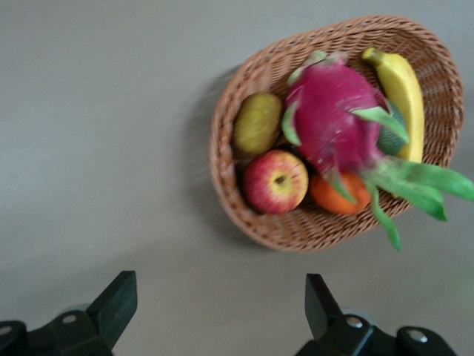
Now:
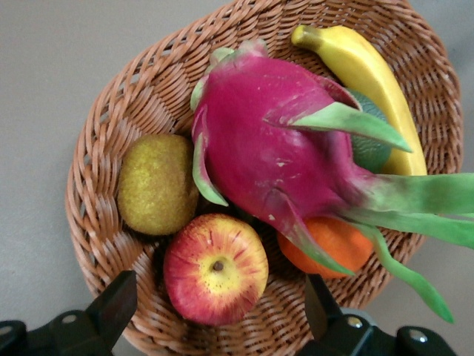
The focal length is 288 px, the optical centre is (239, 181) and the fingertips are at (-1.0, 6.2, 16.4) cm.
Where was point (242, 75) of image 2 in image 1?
[330, 75]
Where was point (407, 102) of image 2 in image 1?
[425, 121]
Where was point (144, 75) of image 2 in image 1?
[275, 56]
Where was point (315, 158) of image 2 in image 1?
[357, 134]
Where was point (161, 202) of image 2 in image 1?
[261, 133]
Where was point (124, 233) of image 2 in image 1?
[230, 146]
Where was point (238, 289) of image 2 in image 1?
[287, 195]
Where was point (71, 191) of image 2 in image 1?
[219, 112]
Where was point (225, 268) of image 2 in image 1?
[284, 181]
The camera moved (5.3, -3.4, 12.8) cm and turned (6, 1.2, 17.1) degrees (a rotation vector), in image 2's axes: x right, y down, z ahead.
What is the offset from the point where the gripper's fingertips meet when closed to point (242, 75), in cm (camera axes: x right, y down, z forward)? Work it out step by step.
Same point in image 1: (330, 75)
Lens distortion: small
Corrected for the turn = (330, 75) rotated by (-6, -1.2, -17.1) degrees = (291, 88)
Shift in x = 291 - 242 = 49 px
Pixels from centre = 291 - 239 = 52 px
Depth = (focal length × move right - pixels from centre × move ahead) / shift = (288 × 5.3 - 52 × 12.8) / 49 = (1526.4 - 665.6) / 49 = 860.8 / 49 = 17.6 cm
Right of the camera = (x - centre x) × depth / focal length = (242 - 239) × 17.6 / 288 = 0.2 cm
Down from the camera = (y - centre y) × depth / focal length = (75 - 181) × 17.6 / 288 = -6.5 cm
Offset = (right, down, depth) - fingertips = (0.2, -6.5, 17.6) - (-1.0, 6.2, 16.4) = (1.2, -12.7, 1.2) cm
Would the fingertips close on that exact spot? no
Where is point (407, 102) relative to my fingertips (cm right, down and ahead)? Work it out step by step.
Same point in image 1: (425, 121)
Lens distortion: small
Corrected for the turn = (425, 121) rotated by (-6, -1.2, -17.1) degrees = (392, 103)
Shift in x = 392 - 407 = -15 px
Pixels from centre = 392 - 239 = 153 px
Depth = (focal length × move right - pixels from centre × move ahead) / shift = (288 × 5.3 - 153 × 12.8) / (-15) = (1526.4 - 1958.4) / (-15) = -432 / (-15) = 28.8 cm
Right of the camera ≈ 17.1 cm
Down from the camera ≈ -7.9 cm
Offset = (right, down, depth) - fingertips = (17.1, -7.9, 28.8) - (-1.0, 6.2, 16.4) = (18.1, -14.1, 12.4) cm
Would the fingertips close on that exact spot? no
